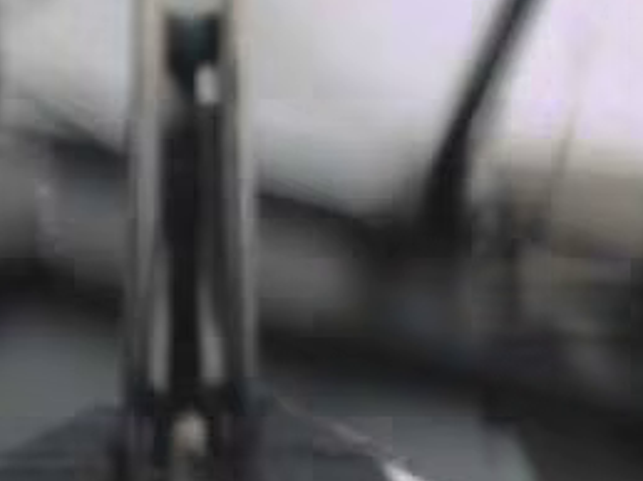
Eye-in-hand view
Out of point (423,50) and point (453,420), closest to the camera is point (453,420).
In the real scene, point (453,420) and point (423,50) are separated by 17.7 inches, point to point.
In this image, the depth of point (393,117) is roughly 42.0 inches.
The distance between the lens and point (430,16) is 45.2 inches.
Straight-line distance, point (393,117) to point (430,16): 4.6 inches.
